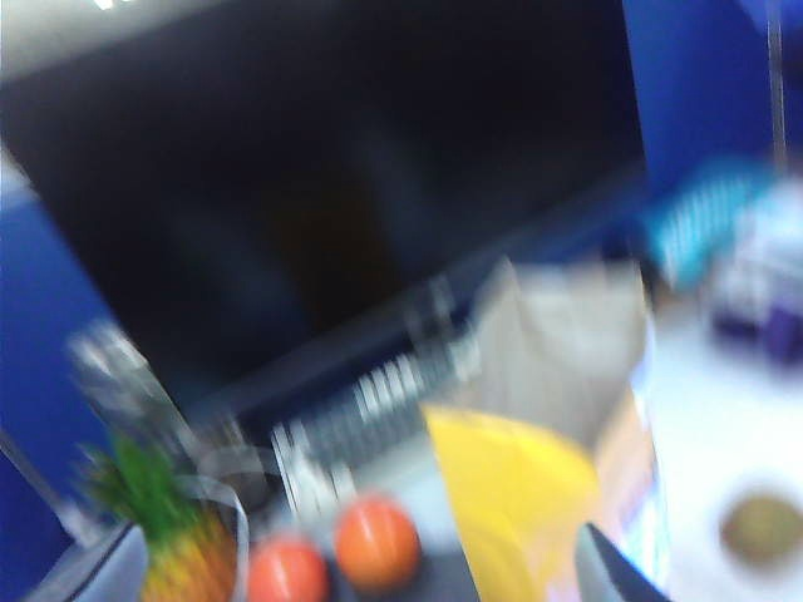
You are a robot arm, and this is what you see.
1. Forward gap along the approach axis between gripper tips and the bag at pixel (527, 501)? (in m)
0.153 meters.
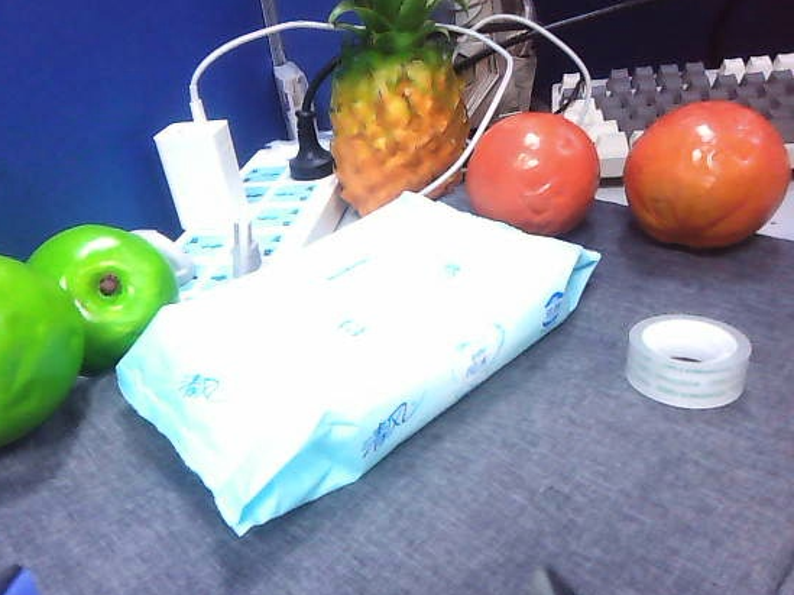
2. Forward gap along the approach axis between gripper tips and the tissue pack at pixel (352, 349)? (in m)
0.162 meters.
